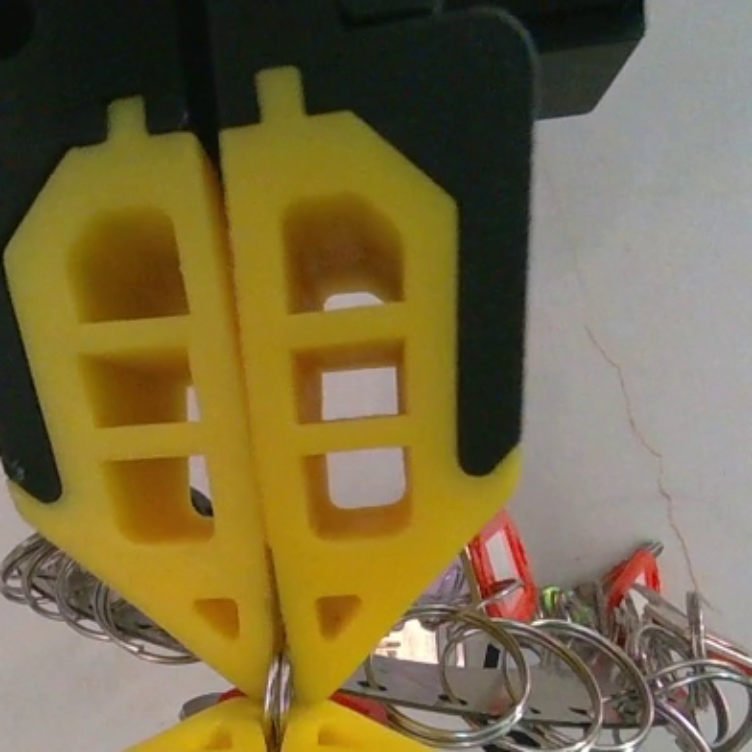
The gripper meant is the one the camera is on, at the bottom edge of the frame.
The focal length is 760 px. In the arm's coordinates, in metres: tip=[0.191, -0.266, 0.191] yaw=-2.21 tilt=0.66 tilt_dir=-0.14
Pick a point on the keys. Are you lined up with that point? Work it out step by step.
Keys: pixel (499, 568)
Going straight down, the gripper lands at: (458, 618)
Offset right in the picture ~ 0.015 m
Offset up in the picture ~ 0.017 m
Picture right, in the arm's axes = (cos(yaw), sin(yaw)) = (cos(-2.21), sin(-2.21)) = (-0.597, -0.803)
Picture up, in the arm's axes = (-sin(yaw), cos(yaw)) = (0.803, -0.597)
Move = offset right * picture right + offset up * picture up = 0.015 * (-0.597, -0.803) + 0.017 * (0.803, -0.597) = (0.005, -0.022) m
New position = tip + move = (0.191, -0.266) + (0.005, -0.022) = (0.196, -0.288) m
Length of the move = sqrt(0.005**2 + (-0.022)**2) = 0.023 m
Lined up (within 0.02 m)? 0.023 >= 0.02, so no
